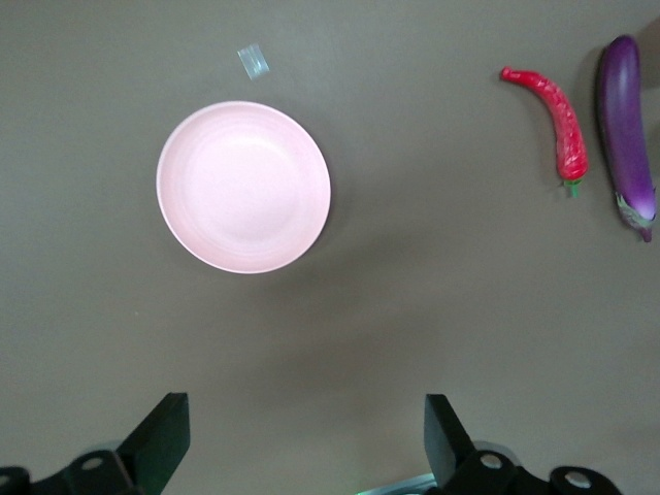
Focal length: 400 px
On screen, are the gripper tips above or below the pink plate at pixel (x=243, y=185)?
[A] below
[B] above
[A]
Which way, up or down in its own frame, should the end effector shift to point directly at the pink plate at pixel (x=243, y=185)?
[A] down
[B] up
[B]
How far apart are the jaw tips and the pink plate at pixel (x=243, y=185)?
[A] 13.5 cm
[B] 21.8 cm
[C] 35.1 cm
[C]
